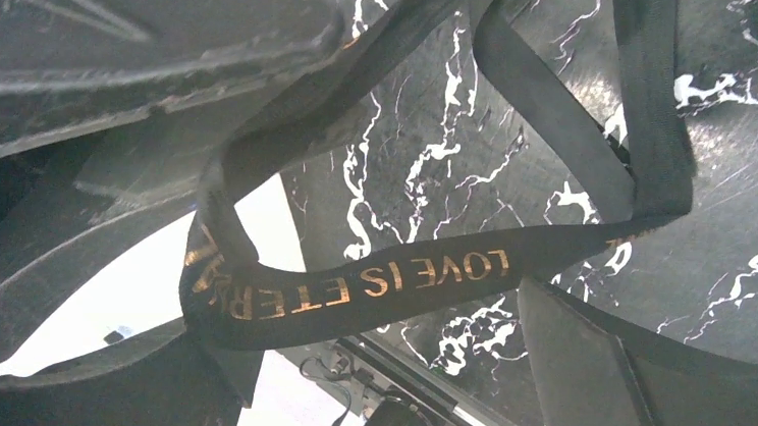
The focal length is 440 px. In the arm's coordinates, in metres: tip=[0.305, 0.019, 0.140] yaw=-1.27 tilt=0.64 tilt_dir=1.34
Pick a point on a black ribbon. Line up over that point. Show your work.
Black ribbon: at (258, 307)
Going straight down, the gripper lands at: (521, 154)
Error right in the picture ≈ -0.012 m
Error up in the picture ≈ 0.019 m (measured parallel to the ground, though from here the point appears below the landing spot)
Picture right, in the arm's axes = (cos(yaw), sin(yaw)) = (cos(-1.27), sin(-1.27)) = (0.296, -0.955)
Picture up, in the arm's axes = (-sin(yaw), cos(yaw)) = (0.955, 0.296)
Move = error right × picture right + error up × picture up = -0.012 × (0.296, -0.955) + 0.019 × (0.955, 0.296) = (0.015, 0.017) m
Target = tip + move = (0.305, 0.019) + (0.015, 0.017) = (0.320, 0.036) m
Distance to move = √(0.015² + 0.017²) = 0.023 m
Already lined up (within 0.02 m)? 0.023 ≥ 0.02, so no
